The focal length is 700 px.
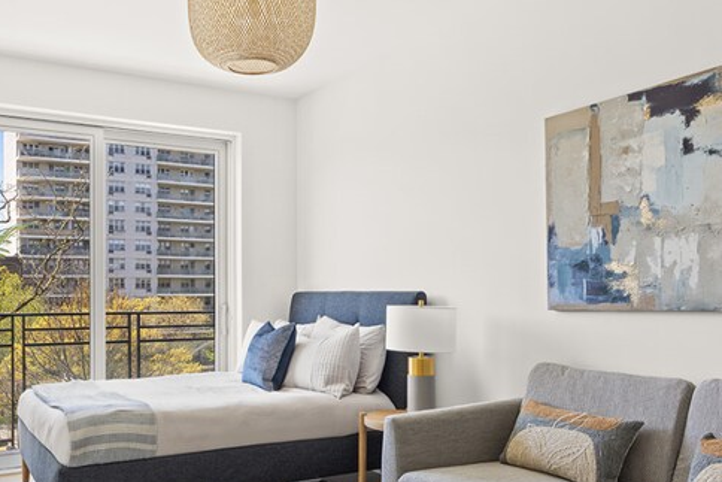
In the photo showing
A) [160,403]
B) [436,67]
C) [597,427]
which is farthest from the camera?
[436,67]

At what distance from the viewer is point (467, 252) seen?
397cm

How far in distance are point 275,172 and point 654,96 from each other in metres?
3.00

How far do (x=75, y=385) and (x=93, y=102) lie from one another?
1.98 m

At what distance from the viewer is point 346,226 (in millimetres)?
4987

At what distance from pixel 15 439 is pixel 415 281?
9.38 ft

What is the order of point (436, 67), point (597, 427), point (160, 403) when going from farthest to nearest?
point (436, 67)
point (160, 403)
point (597, 427)

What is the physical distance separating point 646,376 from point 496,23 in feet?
6.41

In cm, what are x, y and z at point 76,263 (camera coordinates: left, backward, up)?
(199, -467, -15)

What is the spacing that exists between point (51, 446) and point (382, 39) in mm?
3026

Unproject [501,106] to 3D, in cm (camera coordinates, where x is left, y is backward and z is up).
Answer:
(-68, -383, 66)

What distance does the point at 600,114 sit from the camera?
3.30 m

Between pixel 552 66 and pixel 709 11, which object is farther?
pixel 552 66

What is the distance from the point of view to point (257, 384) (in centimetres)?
400

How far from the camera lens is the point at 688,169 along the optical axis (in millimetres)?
2943

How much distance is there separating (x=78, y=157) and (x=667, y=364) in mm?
3819

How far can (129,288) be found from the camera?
4.86 m

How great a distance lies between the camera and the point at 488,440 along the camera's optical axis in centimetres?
309

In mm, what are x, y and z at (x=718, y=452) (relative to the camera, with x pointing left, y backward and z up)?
(-1126, -2409, -695)

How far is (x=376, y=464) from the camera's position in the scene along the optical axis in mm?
3807

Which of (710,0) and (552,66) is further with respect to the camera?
(552,66)

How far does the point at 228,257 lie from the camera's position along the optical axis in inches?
211
